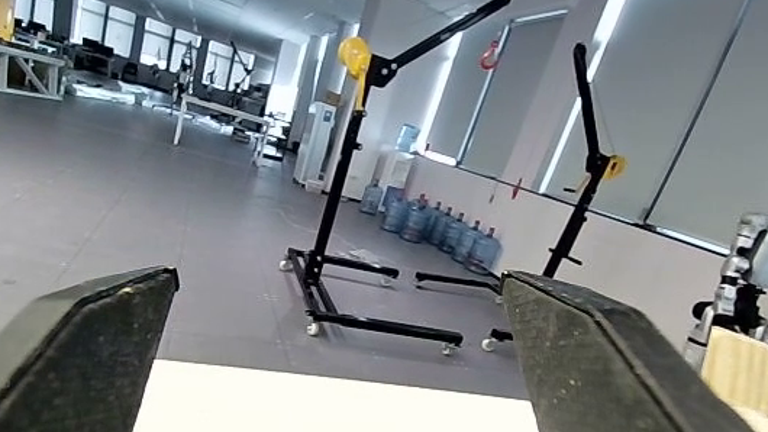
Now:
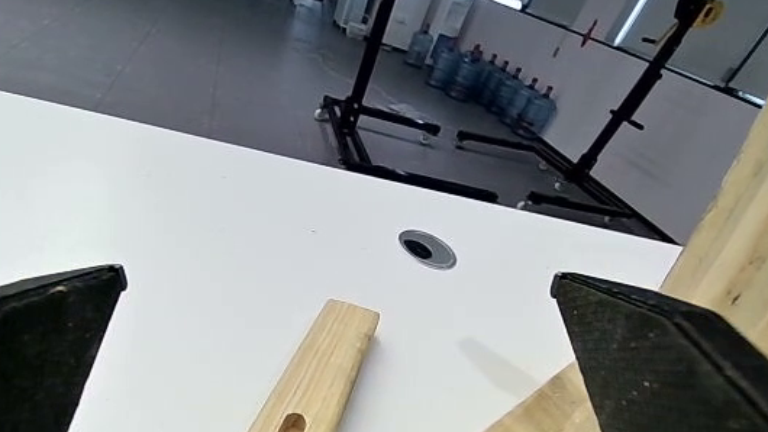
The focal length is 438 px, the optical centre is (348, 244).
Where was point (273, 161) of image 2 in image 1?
[252, 381]
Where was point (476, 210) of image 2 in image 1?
[451, 406]
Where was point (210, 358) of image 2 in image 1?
out of view
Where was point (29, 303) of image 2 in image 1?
on the gripper
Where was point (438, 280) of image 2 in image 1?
out of view
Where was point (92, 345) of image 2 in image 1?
on the gripper
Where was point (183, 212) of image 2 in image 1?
out of view
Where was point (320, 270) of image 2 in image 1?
out of view
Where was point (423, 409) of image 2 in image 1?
out of view
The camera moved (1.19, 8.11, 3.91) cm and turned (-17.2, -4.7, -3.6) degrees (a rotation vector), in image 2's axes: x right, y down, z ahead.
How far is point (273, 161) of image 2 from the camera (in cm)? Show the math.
Match in image 1: (252, 381)
Lens distortion: small
Without the rotation = (252, 381) rotated by (17.2, 4.7, 3.6) degrees = (289, 240)
Disparity in y = 240 - 161 = 79 px
Pixels from centre = 240 - 244 = -4 px
Depth = (focal length * move down - pixels from centre * move ahead) / disparity = (438 * 8.11 - (-4) * 3.91) / 79 = (3552.18 - (-15.64)) / 79 = 3567.82 / 79 = 45.2 cm
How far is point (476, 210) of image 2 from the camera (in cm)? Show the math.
Match in image 1: (451, 406)
Lens distortion: small
Without the rotation = (451, 406) rotated by (17.2, 4.7, 3.6) degrees = (476, 276)
Disparity in y = 276 - 210 = 66 px
Pixels from centre = 276 - 244 = 32 px
Depth = (focal length * move down - pixels from centre * move ahead) / disparity = (438 * 8.11 - 32 * 3.91) / 66 = (3552.18 - 125.12) / 66 = 3427.06 / 66 = 51.9 cm
